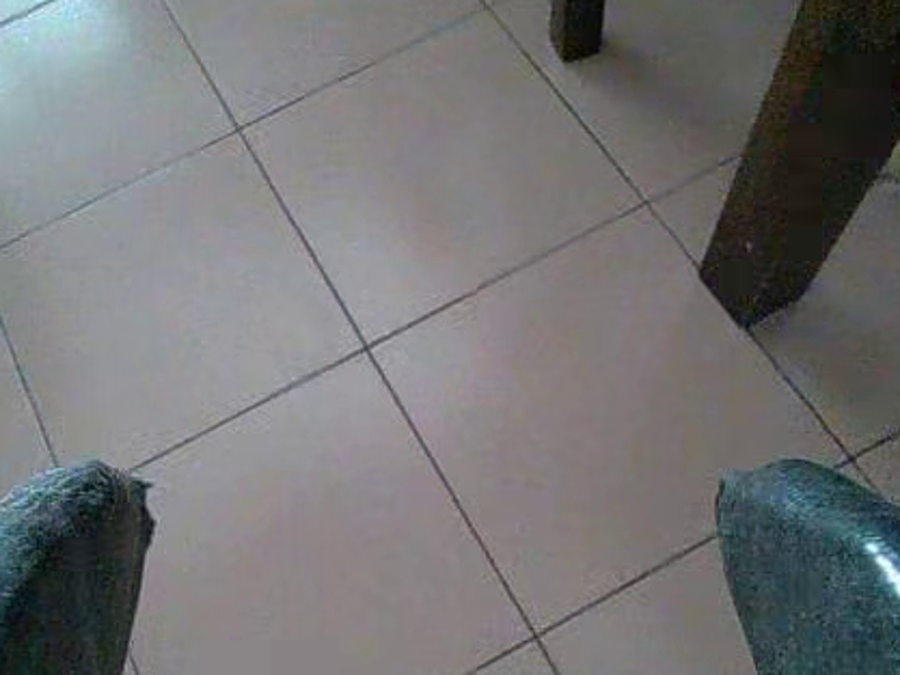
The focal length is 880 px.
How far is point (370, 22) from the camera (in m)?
0.895
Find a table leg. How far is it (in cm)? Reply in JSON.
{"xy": [885, 16], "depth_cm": 43.0}
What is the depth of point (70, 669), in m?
0.081
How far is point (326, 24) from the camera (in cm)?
90.3
